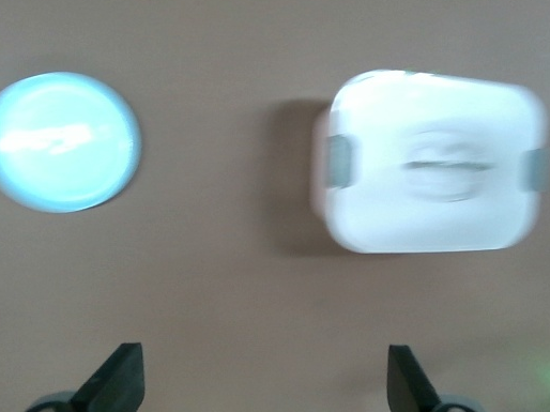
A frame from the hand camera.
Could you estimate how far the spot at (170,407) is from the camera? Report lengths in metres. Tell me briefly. The spot at (170,407) is at a depth of 0.659 m.
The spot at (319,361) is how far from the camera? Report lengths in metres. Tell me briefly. Along the camera's viewing axis, the spot at (319,361) is 0.714 m out.
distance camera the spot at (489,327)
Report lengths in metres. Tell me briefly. The distance from the camera to the spot at (489,327) is 0.799 m.
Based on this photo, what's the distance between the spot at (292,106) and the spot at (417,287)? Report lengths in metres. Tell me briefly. The estimated distance from the spot at (417,287) to the spot at (292,106) is 0.396 m.
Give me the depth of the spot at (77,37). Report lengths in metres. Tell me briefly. The z-distance from the camera to the spot at (77,37) is 0.575 m.
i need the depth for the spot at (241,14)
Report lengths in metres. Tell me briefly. The z-distance from the camera to the spot at (241,14) is 0.623 m.
